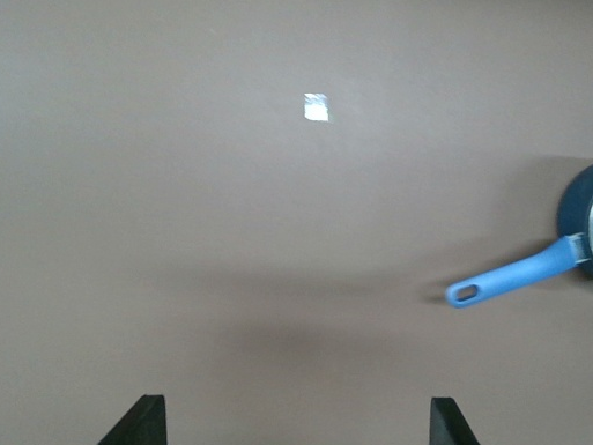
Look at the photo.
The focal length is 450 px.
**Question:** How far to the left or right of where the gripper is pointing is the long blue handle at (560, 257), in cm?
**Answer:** right: 27.1 cm

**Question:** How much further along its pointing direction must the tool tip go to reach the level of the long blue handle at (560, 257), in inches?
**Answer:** 13.5 in

